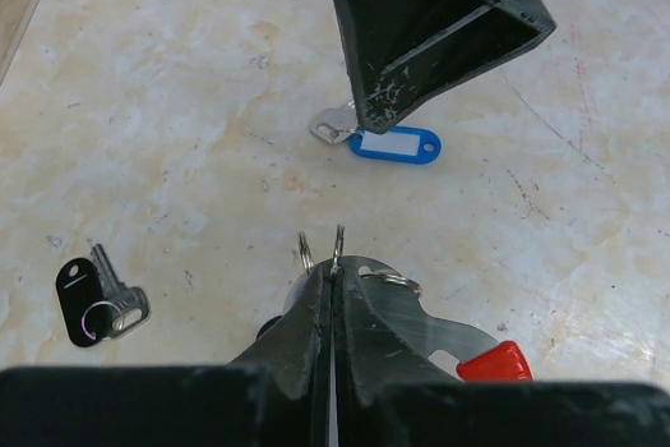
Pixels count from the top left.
Input: Could you tell me whether the black tag would fit into a gap 10 mm wide? (Y/N)
Output: N
